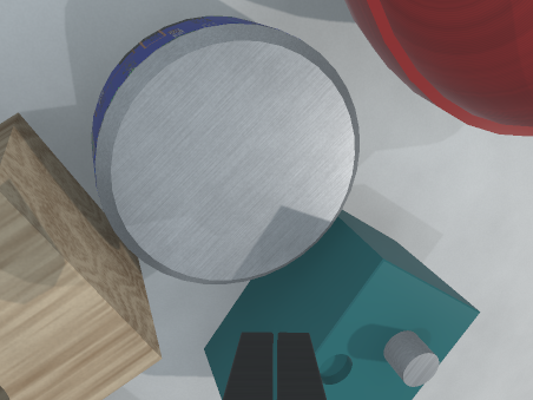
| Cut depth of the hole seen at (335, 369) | 0.004 meters |
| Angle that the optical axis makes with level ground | 60° |
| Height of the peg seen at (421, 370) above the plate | 0.012 meters |
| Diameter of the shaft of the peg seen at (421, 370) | 0.014 meters |
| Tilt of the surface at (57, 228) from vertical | 0° |
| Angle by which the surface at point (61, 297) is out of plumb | 90° |
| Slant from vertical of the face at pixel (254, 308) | 0° |
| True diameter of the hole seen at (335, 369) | 0.013 meters |
